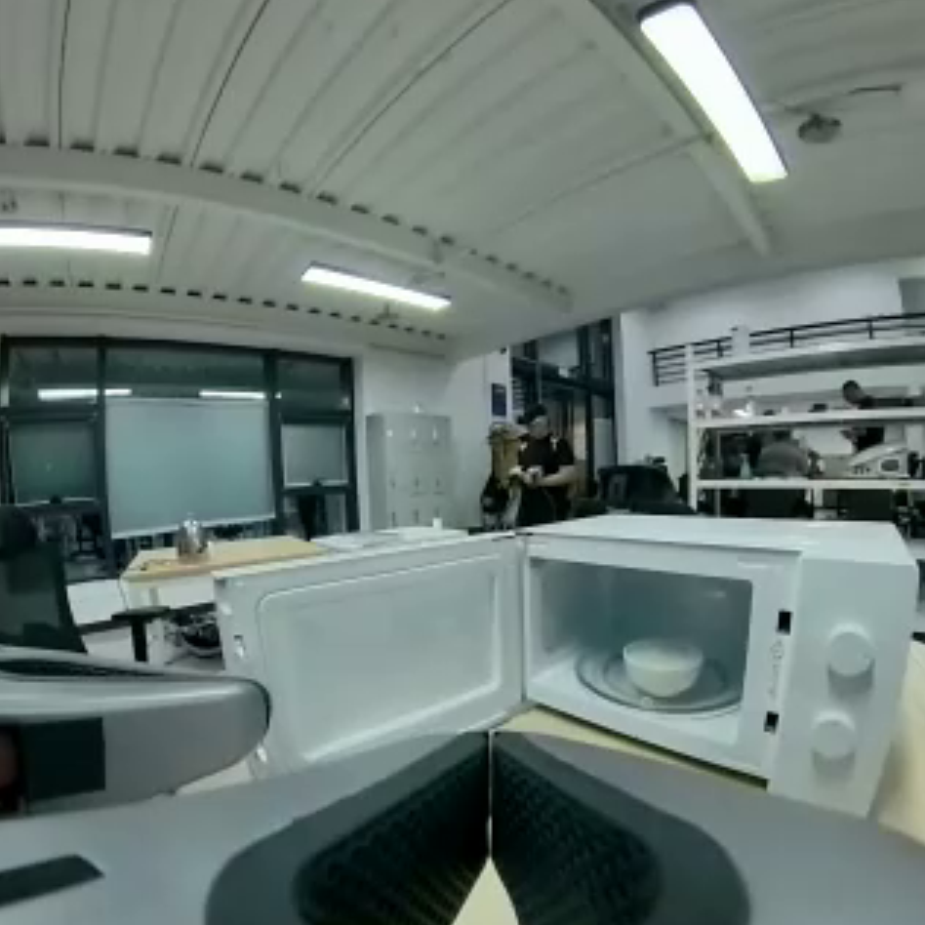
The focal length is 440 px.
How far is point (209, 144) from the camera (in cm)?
163.2
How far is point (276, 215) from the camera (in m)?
2.18
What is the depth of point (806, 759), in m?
0.32
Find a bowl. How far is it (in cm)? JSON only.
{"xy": [663, 665], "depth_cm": 50.1}
